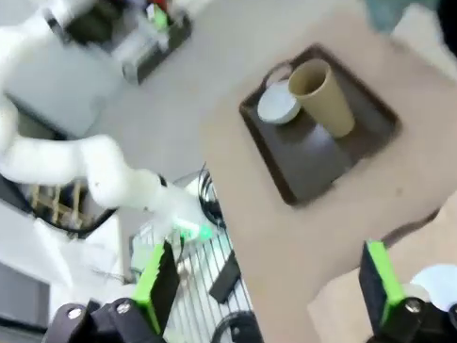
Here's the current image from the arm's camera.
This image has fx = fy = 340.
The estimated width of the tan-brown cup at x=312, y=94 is 78 millimeters.
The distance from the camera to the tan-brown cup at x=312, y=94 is 583 millimeters.
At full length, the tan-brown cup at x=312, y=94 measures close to 167 millimeters.
